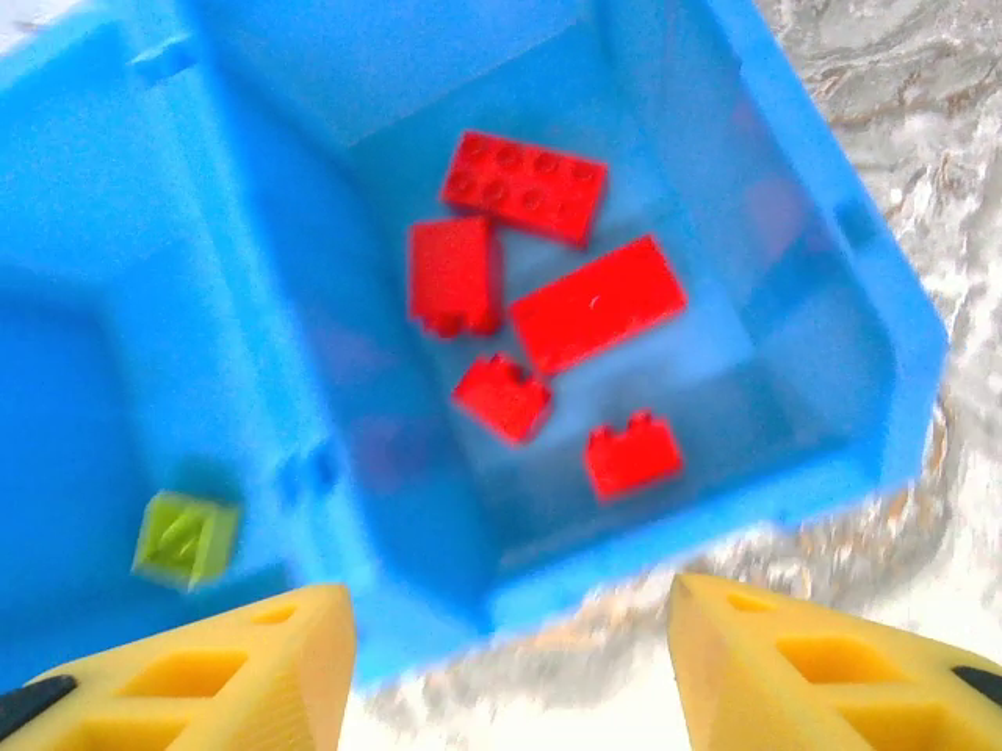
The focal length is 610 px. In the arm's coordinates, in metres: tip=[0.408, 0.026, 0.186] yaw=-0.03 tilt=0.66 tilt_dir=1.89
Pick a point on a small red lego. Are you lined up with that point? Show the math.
Small red lego: pixel (544, 191)
Spot straight below the gripper: (595, 538)
Offset right in the image ≈ -0.017 m
Offset up in the image ≈ 0.136 m
Image right, in the arm's axes = (cos(yaw), sin(yaw)) = (cos(-0.03), sin(-0.03)) = (1.000, -0.030)
Image up, in the arm's axes = (-sin(yaw), cos(yaw)) = (0.030, 1.000)
Move = offset right · image right + offset up · image up = -0.017 · (1.000, -0.030) + 0.136 · (0.030, 1.000) = (-0.013, 0.137) m
New position = tip + move = (0.408, 0.026) + (-0.013, 0.137) = (0.395, 0.163) m
Distance to move = √((-0.013)² + 0.137²) = 0.138 m
Lined up (within 0.02 m)? 0.138 ≥ 0.02, so no
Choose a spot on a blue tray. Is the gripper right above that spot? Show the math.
Blue tray: pixel (221, 165)
Spot straight below the gripper: (595, 538)
Offset right in the image ≈ -0.094 m
Offset up in the image ≈ 0.111 m
Image right, in the arm's axes = (cos(yaw), sin(yaw)) = (cos(-0.03), sin(-0.03)) = (1.000, -0.030)
Image up, in the arm's axes = (-sin(yaw), cos(yaw)) = (0.030, 1.000)
Move = offset right · image right + offset up · image up = -0.094 · (1.000, -0.030) + 0.111 · (0.030, 1.000) = (-0.091, 0.114) m
New position = tip + move = (0.408, 0.026) + (-0.091, 0.114) = (0.317, 0.140) m
Distance to move = √((-0.091)² + 0.114²) = 0.146 m
Lined up (within 0.02 m)? 0.146 ≥ 0.02, so no
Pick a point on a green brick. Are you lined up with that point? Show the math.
Green brick: pixel (190, 532)
Spot straight below the gripper: (595, 538)
Offset right in the image ≈ -0.181 m
Offset up in the image ≈ 0.000 m
Image right, in the arm's axes = (cos(yaw), sin(yaw)) = (cos(-0.03), sin(-0.03)) = (1.000, -0.030)
Image up, in the arm's axes = (-sin(yaw), cos(yaw)) = (0.030, 1.000)
Move = offset right · image right + offset up · image up = -0.181 · (1.000, -0.030) + 0.000 · (0.030, 1.000) = (-0.181, 0.005) m
New position = tip + move = (0.408, 0.026) + (-0.181, 0.005) = (0.227, 0.031) m
Distance to move = √((-0.181)² + 0.005²) = 0.181 m
Lined up (within 0.02 m)? 0.181 ≥ 0.02, so no
